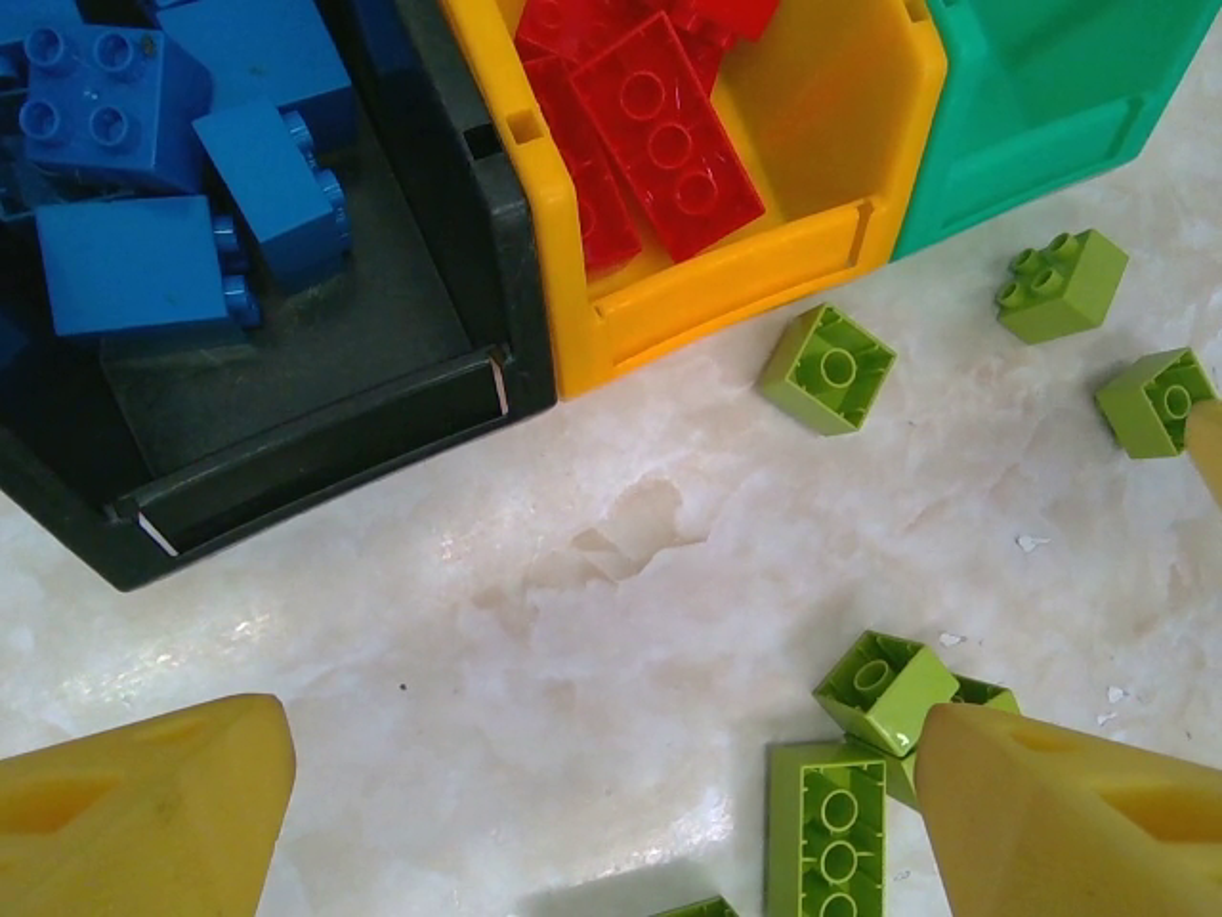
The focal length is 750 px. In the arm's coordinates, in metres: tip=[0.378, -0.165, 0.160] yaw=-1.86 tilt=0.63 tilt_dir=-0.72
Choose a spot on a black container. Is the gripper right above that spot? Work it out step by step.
Black container: pixel (306, 469)
Spot straight below the gripper: (464, 626)
Error right in the image: about -0.044 m
Error up in the image: about 0.044 m
Image right, in the arm's axes = (cos(yaw), sin(yaw)) = (cos(-1.86), sin(-1.86)) = (-0.285, -0.958)
Image up, in the arm's axes = (-sin(yaw), cos(yaw)) = (0.958, -0.285)
Move = error right * image right + error up * image up = -0.044 * (-0.285, -0.958) + 0.044 * (0.958, -0.285) = (0.055, 0.030) m
Goal = tip + move = (0.378, -0.165) + (0.055, 0.030) = (0.433, -0.135) m
Length of the move = sqrt(0.055^2 + 0.030^2) = 0.063 m
Lined up (within 0.02 m)? 0.063 >= 0.02, so no
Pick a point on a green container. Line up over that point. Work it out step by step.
Green container: pixel (1070, 115)
Spot straight below the gripper: (464, 626)
Error right in the image: about 0.195 m
Error up in the image: about 0.173 m
Image right, in the arm's axes = (cos(yaw), sin(yaw)) = (cos(-1.86), sin(-1.86)) = (-0.285, -0.958)
Image up, in the arm's axes = (-sin(yaw), cos(yaw)) = (0.958, -0.285)
Move = error right * image right + error up * image up = 0.195 * (-0.285, -0.958) + 0.173 * (0.958, -0.285) = (0.110, -0.236) m
Goal = tip + move = (0.378, -0.165) + (0.110, -0.236) = (0.488, -0.401) m
Length of the move = sqrt(0.110^2 + (-0.236)^2) = 0.260 m
Lined up before moving (within 0.02 m)? 0.260 >= 0.02, so no
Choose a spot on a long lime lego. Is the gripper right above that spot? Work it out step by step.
Long lime lego: pixel (827, 831)
Spot straight below the gripper: (464, 626)
Error right in the image: about 0.116 m
Error up in the image: about -0.066 m
Image right, in the arm's axes = (cos(yaw), sin(yaw)) = (cos(-1.86), sin(-1.86)) = (-0.285, -0.958)
Image up, in the arm's axes = (-sin(yaw), cos(yaw)) = (0.958, -0.285)
Move = error right * image right + error up * image up = 0.116 * (-0.285, -0.958) + (-0.066) * (0.958, -0.285) = (-0.096, -0.092) m
Goal = tip + move = (0.378, -0.165) + (-0.096, -0.092) = (0.282, -0.257) m
Length of the move = sqrt((-0.096)^2 + (-0.092)^2) = 0.133 m
Lined up (within 0.02 m)? 0.133 >= 0.02, so no
